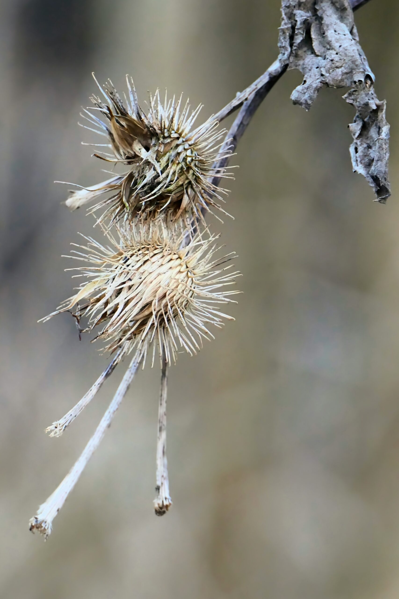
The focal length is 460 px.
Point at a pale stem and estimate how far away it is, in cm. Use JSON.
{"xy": [81, 462], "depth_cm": 6.4}
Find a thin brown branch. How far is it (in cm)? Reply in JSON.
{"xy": [161, 448], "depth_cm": 7.1}
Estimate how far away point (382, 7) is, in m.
0.093
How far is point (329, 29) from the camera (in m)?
0.066
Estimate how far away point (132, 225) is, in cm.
6.5
